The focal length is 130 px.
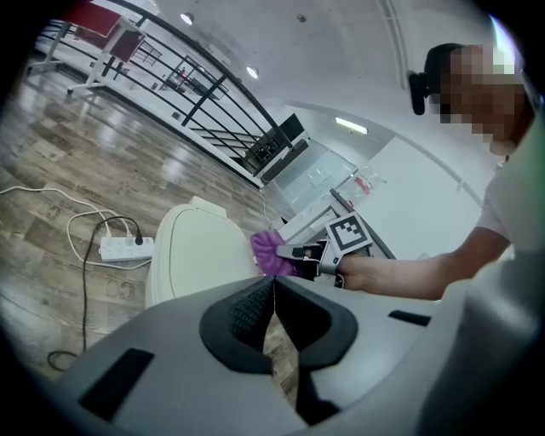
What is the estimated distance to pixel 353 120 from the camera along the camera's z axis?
1.75m

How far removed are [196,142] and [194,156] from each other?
335mm

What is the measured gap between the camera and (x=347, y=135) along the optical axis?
330.9 centimetres

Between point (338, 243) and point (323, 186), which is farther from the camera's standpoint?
point (323, 186)

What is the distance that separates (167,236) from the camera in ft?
0.59

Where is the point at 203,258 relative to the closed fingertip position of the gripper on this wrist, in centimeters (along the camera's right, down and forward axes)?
(-12.9, 2.5, 9.4)

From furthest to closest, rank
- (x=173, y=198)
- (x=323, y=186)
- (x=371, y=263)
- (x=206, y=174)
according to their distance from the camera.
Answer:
(x=323, y=186)
(x=206, y=174)
(x=173, y=198)
(x=371, y=263)

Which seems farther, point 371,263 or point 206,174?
point 206,174

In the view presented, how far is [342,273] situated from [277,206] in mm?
2543

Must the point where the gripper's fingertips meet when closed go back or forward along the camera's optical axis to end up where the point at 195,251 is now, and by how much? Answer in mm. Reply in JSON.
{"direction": "forward", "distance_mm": 90}

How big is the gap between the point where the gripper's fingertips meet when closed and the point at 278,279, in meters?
0.01

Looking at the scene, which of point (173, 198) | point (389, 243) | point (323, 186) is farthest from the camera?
point (323, 186)

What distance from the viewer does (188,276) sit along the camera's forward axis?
16.0cm

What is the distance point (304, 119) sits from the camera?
4.24m

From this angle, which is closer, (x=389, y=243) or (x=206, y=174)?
(x=389, y=243)

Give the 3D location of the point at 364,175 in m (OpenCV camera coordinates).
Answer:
(0.891, -0.367, 1.074)

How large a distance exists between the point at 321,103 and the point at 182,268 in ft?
11.11

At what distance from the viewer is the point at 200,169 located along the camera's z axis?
121.2 cm

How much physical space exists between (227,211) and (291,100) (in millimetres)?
3783

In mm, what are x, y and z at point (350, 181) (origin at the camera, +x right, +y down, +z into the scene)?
(767, -316, 1151)

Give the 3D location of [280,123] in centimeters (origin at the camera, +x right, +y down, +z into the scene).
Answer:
(26.5, -318.6, 399.1)

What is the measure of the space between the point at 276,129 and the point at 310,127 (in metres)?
3.55

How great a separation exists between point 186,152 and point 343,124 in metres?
4.12

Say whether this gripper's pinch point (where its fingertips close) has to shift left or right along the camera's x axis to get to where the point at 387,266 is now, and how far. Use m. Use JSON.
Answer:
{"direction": "right", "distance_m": 0.188}

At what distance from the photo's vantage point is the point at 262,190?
2.68 metres

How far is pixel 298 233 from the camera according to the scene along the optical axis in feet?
2.69

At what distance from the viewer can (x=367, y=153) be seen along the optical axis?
2.97 meters
